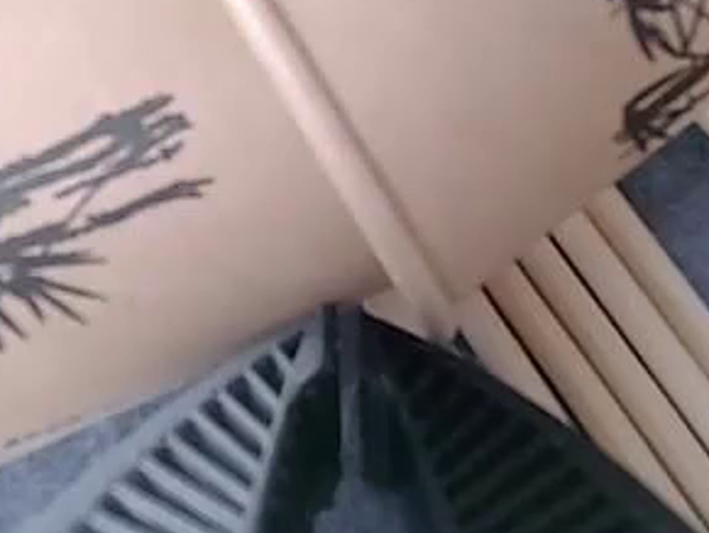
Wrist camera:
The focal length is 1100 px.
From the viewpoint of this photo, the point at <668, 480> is 5.7 in away.
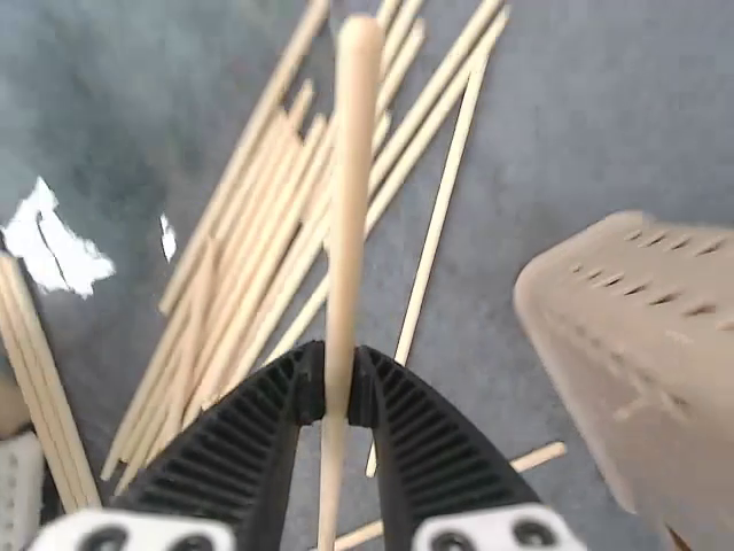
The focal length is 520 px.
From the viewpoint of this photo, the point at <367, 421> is 4.7 in away.
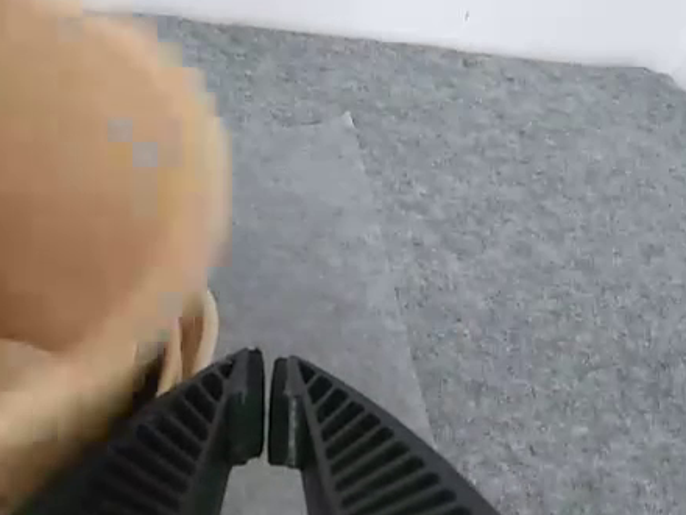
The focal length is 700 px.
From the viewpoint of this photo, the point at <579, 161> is 18.7 in away.
